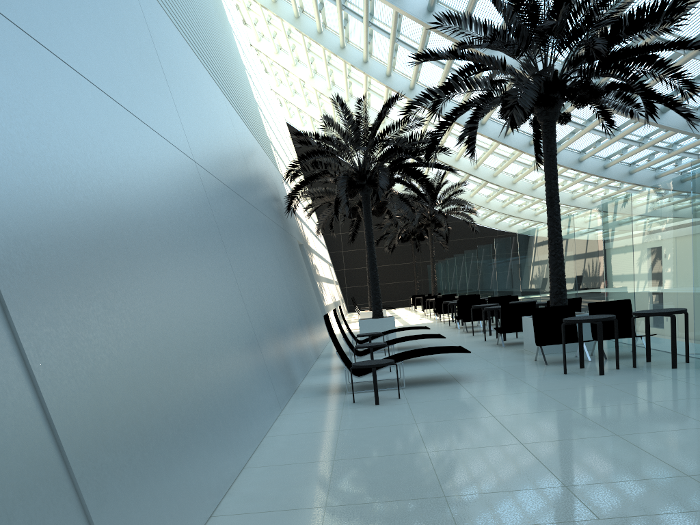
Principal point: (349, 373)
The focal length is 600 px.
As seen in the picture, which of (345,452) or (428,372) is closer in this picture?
(345,452)

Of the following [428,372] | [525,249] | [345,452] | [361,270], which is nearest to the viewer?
[345,452]

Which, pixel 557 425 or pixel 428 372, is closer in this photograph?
pixel 557 425

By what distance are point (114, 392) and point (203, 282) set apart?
2.79m

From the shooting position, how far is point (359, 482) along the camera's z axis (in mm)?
4569

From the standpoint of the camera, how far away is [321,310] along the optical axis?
2072 centimetres

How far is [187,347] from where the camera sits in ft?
15.7

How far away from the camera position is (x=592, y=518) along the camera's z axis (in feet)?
11.4

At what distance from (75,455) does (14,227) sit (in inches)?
44.4

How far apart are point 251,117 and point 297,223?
472cm

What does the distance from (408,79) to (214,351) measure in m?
19.5

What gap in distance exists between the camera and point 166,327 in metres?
4.46

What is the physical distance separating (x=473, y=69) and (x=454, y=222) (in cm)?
2999

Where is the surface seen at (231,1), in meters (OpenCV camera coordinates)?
(-4.72, -14.81, 23.74)

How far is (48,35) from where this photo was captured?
3.99 m

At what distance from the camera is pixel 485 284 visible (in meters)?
21.7

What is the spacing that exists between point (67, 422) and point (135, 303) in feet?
4.74

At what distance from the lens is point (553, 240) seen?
10875 mm

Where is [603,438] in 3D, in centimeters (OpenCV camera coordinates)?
(217, 56, 509)

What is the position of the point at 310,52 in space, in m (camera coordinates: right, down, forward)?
(-1.61, -13.18, 24.46)

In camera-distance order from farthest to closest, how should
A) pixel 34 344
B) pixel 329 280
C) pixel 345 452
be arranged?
pixel 329 280, pixel 345 452, pixel 34 344

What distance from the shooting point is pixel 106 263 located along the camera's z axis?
12.3ft

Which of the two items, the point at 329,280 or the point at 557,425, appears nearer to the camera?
the point at 557,425
